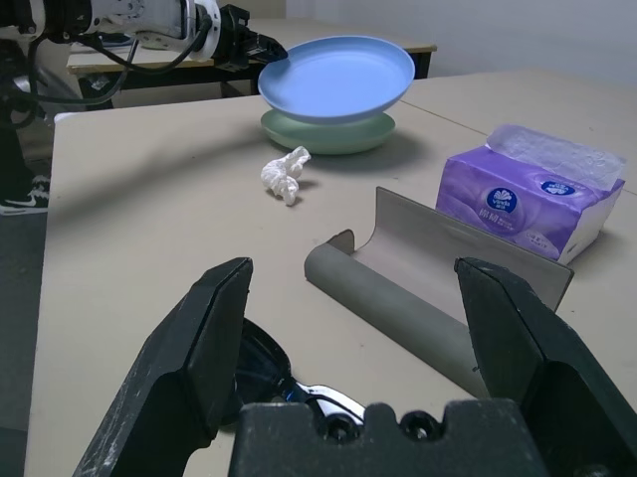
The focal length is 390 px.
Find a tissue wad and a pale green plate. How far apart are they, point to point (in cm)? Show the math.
Tissue wad: pixel (540, 211), depth ≈ 30.3 cm
Pale green plate: pixel (359, 136), depth ≈ 51.0 cm
Gap across the image ≈ 16.1 cm
Depth gap = 51.0 − 30.3 = 20.7 cm
Straight-line distance = √(gap across the image² + depth gap²) = √(16.1² + 20.7²) = 26.2 cm
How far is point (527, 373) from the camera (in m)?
0.082
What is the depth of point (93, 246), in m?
0.323
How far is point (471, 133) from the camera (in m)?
0.613
